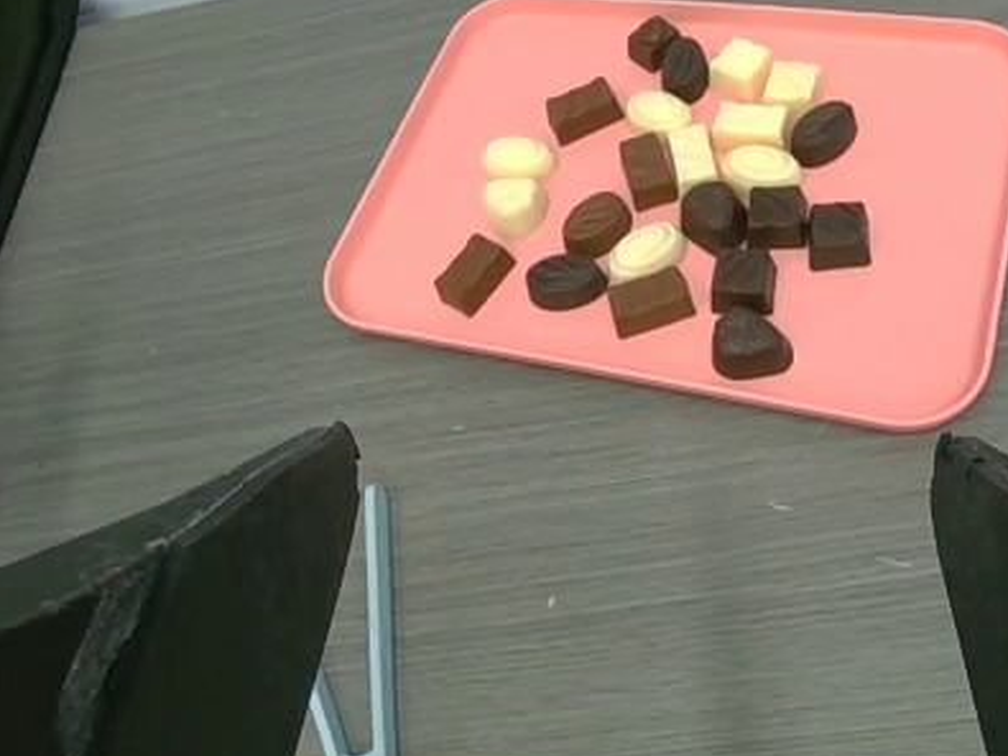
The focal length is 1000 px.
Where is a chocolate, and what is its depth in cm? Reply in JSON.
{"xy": [465, 284], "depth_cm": 45.0}
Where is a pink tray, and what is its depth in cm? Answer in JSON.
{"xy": [891, 335], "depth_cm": 41.2}
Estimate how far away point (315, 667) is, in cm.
13.4
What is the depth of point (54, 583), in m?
0.09
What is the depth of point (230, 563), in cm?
10.8
